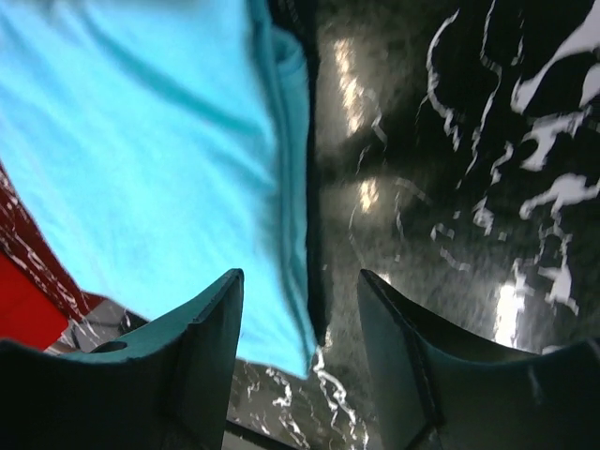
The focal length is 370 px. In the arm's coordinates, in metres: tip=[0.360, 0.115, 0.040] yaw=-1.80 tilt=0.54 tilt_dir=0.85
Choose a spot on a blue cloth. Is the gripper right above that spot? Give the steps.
Blue cloth: pixel (155, 117)
Going straight down, the gripper lands at: (332, 234)
Gap right in the picture: about -0.067 m
Gap up in the picture: about 0.054 m
Picture right, in the arm's axes = (cos(yaw), sin(yaw)) = (cos(-1.80), sin(-1.80)) = (-0.227, -0.974)
Picture up, in the arm's axes = (-sin(yaw), cos(yaw)) = (0.974, -0.227)
Move = gap right * picture right + gap up * picture up = -0.067 * (-0.227, -0.974) + 0.054 * (0.974, -0.227) = (0.068, 0.053) m
Goal = tip + move = (0.360, 0.115) + (0.068, 0.053) = (0.428, 0.168) m
Length of the move = sqrt(0.068^2 + 0.053^2) = 0.086 m
Lined up (within 0.02 m)? 0.086 >= 0.02, so no
